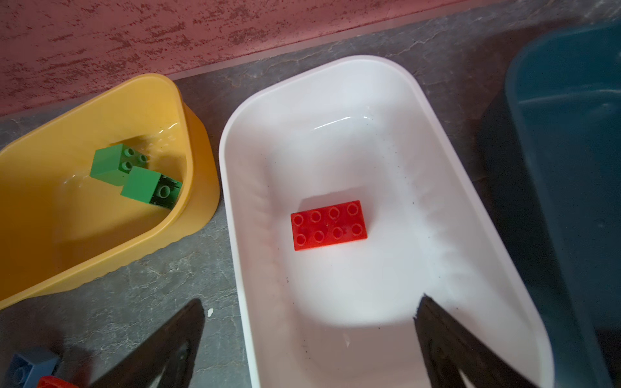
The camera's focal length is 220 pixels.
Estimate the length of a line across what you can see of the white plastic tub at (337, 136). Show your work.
Actual size ≈ 16.4 cm
Opposite edges: (232, 253), (488, 216)
Size in the image = √((488 − 232)² + (253 − 216)²) = 259 px
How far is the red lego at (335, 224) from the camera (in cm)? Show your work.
Actual size ≈ 6.2 cm
Opposite edges: (292, 232), (363, 219)
Size in the image = √((363 − 292)² + (232 − 219)²) = 72 px
Distance = focal length × actual size / size in the image = 220 × 6.2 / 72 = 18.9 cm
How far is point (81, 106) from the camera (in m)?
0.228
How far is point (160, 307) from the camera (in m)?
0.224
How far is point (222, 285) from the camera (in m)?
0.218
